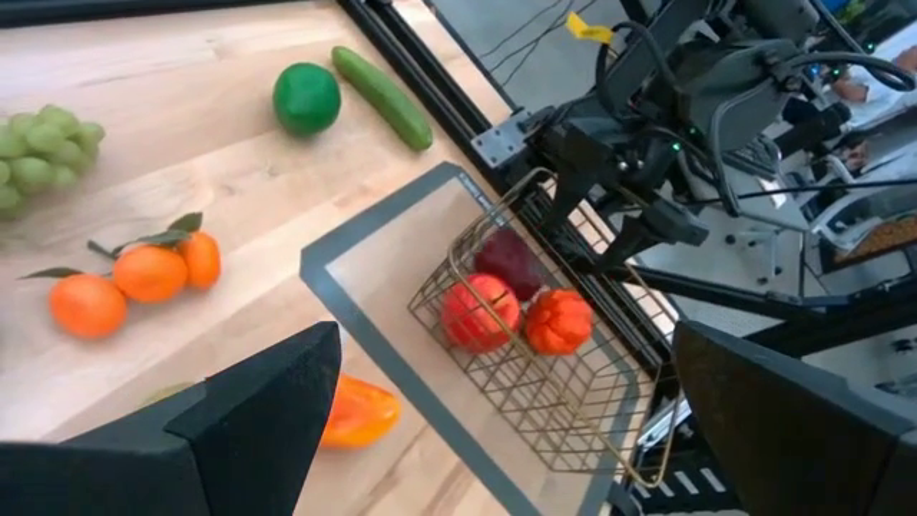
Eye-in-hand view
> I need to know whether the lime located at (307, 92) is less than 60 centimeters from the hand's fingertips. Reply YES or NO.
YES
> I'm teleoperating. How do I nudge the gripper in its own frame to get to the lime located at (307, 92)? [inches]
6.6 inches left, then 2.3 inches up, then 15.6 inches forward
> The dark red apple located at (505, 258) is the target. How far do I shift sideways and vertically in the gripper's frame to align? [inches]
1.4 inches right, then 4.7 inches down
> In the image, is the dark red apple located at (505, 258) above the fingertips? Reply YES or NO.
YES
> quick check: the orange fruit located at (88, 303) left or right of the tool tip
Left
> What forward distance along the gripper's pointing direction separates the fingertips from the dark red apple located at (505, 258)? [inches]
15.6 inches
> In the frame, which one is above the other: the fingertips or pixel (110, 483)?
The fingertips
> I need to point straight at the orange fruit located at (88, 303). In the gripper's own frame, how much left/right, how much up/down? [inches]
9.9 inches left, then 2.8 inches down
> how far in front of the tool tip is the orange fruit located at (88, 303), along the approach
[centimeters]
17.2 centimeters
